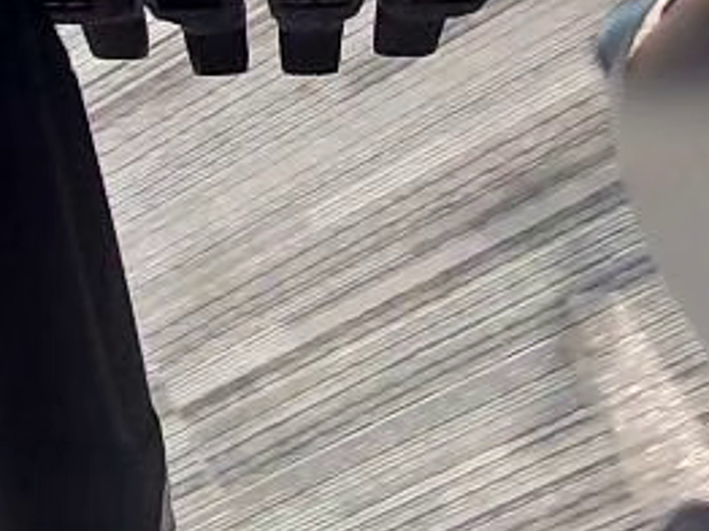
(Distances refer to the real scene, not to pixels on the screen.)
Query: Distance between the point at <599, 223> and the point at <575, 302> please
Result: 5.2cm
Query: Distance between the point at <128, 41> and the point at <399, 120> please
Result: 43.4cm
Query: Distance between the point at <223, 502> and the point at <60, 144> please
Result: 54.0cm
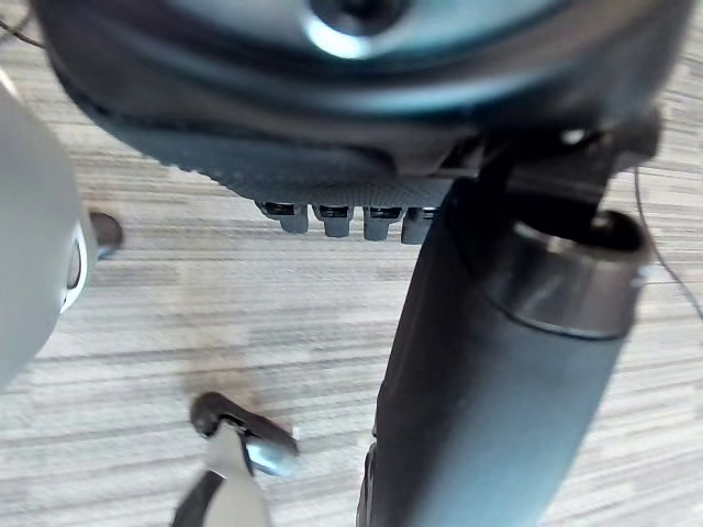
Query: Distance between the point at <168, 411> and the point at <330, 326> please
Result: 30.3cm
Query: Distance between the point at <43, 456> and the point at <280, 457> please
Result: 35.5cm
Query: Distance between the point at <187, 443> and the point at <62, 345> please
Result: 24.6cm
